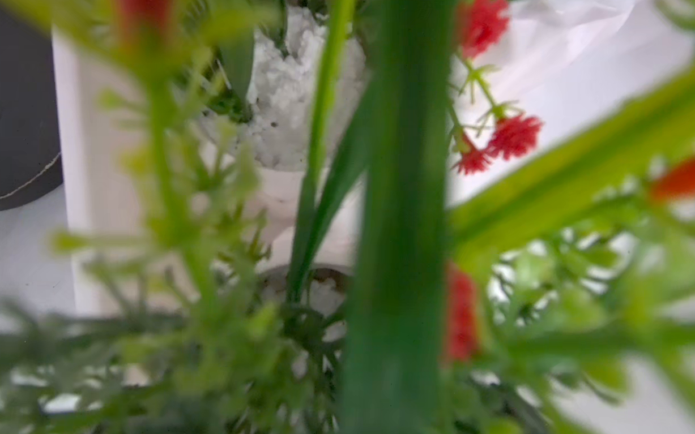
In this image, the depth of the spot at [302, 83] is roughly 5.6 in.
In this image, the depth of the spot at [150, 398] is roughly 2.5 in.
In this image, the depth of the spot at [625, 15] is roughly 6.1 in.
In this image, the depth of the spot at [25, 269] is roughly 6.4 in.
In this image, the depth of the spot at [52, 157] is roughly 6.0 in.
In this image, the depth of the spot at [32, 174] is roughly 5.9 in.
